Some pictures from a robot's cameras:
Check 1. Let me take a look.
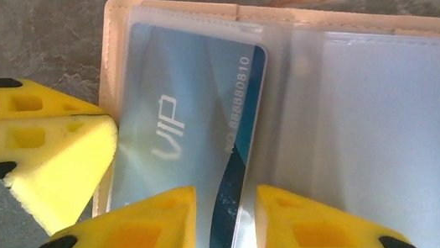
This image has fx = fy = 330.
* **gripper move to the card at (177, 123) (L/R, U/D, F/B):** Left by 0.016 meters, up by 0.013 meters, forward by 0.020 meters.
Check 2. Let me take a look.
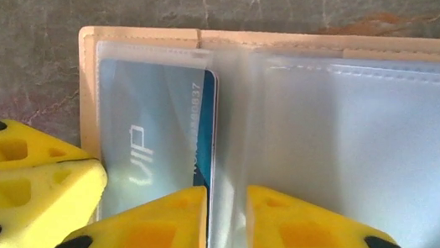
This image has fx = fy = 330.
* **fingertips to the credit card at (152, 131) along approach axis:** 0.026 meters.
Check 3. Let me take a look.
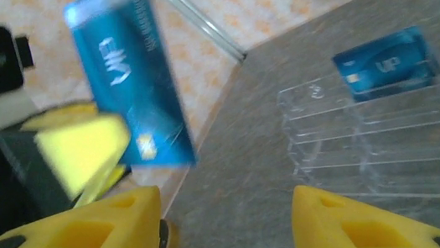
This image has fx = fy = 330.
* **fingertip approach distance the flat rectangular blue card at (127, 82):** 0.069 meters.
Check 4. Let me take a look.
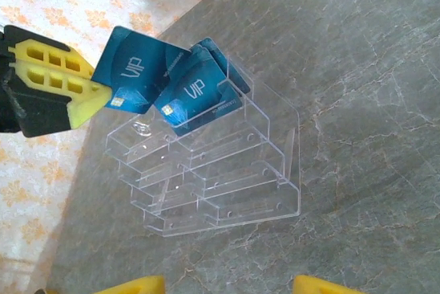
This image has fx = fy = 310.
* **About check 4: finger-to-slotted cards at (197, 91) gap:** 0.202 meters.
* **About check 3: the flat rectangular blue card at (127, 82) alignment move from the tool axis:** Left by 0.047 meters, up by 0.004 meters.
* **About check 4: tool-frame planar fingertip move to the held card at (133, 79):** Left by 0.072 meters, up by 0.033 meters.
